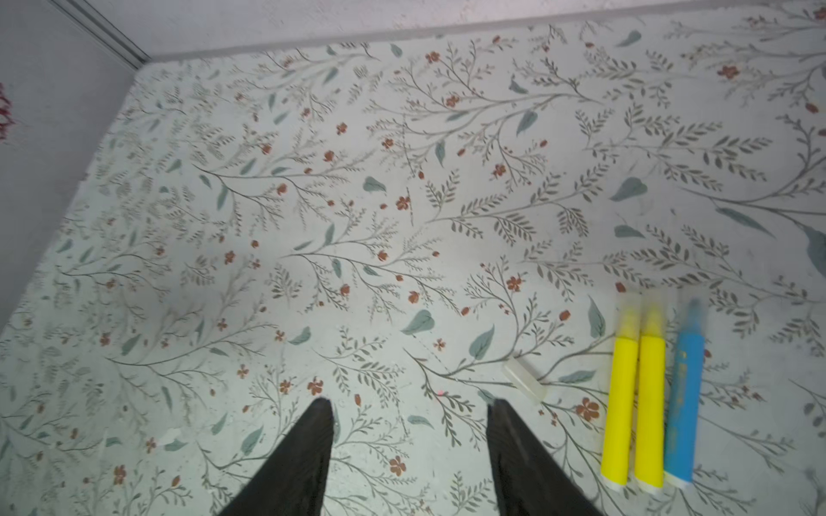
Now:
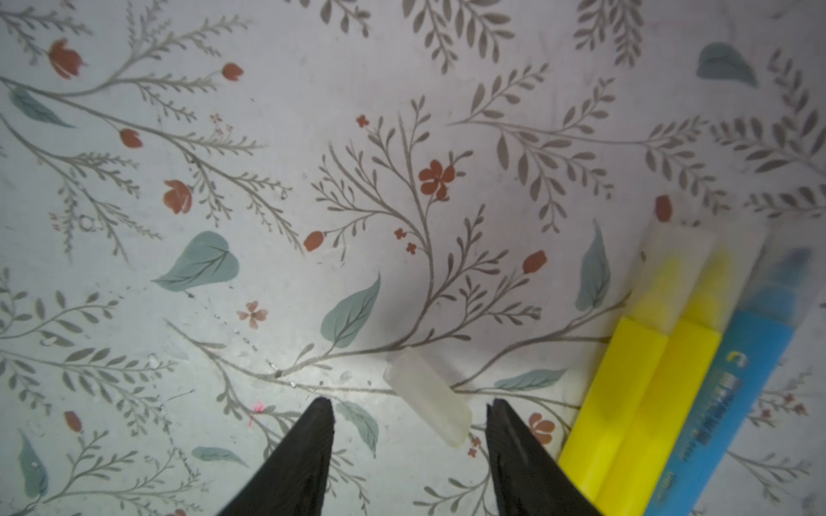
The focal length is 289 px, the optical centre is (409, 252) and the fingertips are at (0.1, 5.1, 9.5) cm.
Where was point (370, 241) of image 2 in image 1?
[488, 310]
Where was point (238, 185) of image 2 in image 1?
[436, 291]
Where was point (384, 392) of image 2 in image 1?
[500, 384]
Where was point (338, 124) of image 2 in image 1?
[473, 266]
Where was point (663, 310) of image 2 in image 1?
[630, 329]
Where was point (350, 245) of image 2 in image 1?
[480, 312]
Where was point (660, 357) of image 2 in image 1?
[635, 353]
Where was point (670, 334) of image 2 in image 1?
[637, 340]
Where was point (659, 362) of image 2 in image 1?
[640, 358]
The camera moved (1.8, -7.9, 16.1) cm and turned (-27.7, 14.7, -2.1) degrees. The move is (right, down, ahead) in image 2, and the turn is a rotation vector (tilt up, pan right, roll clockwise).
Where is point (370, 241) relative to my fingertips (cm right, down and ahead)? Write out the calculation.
Match in image 1: (488, 310)
Lens distortion: small, but non-square pixels can throw off triangulation
Depth by eye ~ 11.1 cm
Right of the camera = (x - centre x) * depth / focal length = (370 - 409) * 11.1 / 289 = -1.5 cm
Down from the camera = (y - centre y) * depth / focal length = (241 - 252) * 11.1 / 289 = -0.4 cm
Offset = (right, down, depth) - fingertips = (-1.5, -0.4, 11.1) - (0.1, 5.1, 9.5) = (-1.6, -5.5, 1.6) cm
If I closed now, would that point be between the fingertips? no
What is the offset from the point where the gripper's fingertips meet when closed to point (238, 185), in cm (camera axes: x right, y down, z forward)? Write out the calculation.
Match in image 1: (436, 291)
Lens distortion: small
With the camera's turn undone = (436, 291) rotated by (27.7, -14.7, 2.1) degrees = (360, 145)
Shift in x = 360 - 238 = 122 px
Pixels from centre = 360 - 409 = -49 px
Depth = (focal length * move right - pixels from centre * move ahead) / shift = (289 * 1.8 - (-49) * 16.1) / 122 = (520.2 - (-788.9)) / 122 = 1309.1 / 122 = 10.7 cm
Right of the camera ~ -6.3 cm
Down from the camera ~ -2.3 cm
Offset = (right, down, depth) - fingertips = (-6.3, -2.3, 10.7) - (0.1, 5.1, 9.5) = (-6.4, -7.4, 1.2) cm
If I closed now, would that point be between the fingertips? no
